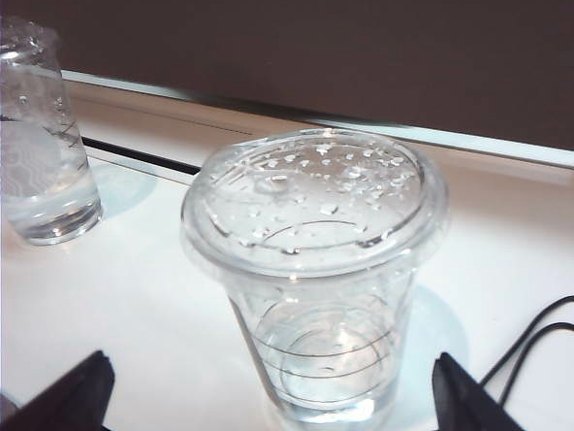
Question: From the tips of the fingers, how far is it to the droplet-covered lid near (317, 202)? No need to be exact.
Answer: 7 cm

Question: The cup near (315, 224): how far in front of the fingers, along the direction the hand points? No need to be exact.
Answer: 6 cm

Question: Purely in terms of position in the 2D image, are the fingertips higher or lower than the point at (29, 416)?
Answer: Higher

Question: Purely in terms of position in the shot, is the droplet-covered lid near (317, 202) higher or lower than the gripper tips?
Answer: Higher

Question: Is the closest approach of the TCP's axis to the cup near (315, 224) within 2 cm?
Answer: Yes

